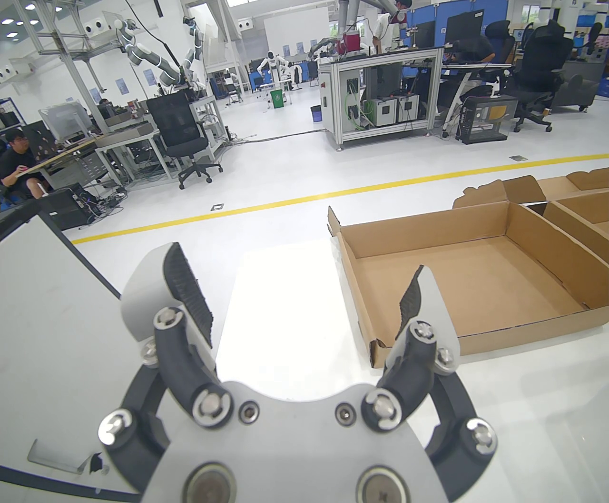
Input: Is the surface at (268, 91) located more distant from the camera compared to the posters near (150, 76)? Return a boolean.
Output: true
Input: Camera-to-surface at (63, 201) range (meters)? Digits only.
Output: 2.42
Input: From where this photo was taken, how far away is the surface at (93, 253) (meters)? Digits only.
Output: 2.07
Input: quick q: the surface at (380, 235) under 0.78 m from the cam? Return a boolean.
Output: true
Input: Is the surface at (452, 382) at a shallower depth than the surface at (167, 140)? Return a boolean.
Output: true
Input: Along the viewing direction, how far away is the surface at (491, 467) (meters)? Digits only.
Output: 0.19
